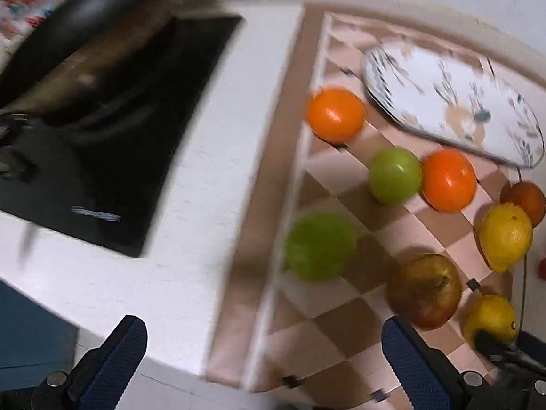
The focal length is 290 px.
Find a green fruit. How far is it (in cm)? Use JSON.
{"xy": [322, 241], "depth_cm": 21.9}
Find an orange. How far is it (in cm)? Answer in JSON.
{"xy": [450, 182], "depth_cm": 22.1}
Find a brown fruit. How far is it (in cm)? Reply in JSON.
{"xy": [424, 292], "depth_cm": 19.5}
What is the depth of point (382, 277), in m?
0.25
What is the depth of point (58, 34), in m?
0.29
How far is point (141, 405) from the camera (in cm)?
96.6
